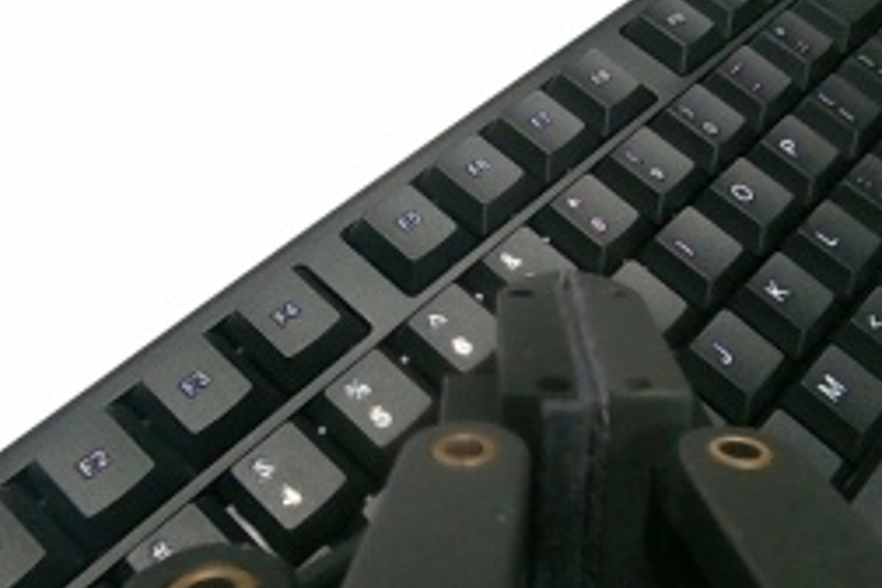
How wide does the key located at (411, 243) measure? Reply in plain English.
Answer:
The key located at (411, 243) has a width of 0.7 in.
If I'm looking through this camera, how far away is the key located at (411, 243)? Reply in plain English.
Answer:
The camera is separated from the key located at (411, 243) by 5.4 in.
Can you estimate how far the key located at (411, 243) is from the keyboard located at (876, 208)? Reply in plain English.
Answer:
The real-world distance between the keyboard located at (876, 208) and the key located at (411, 243) is approximately 3.8 in.
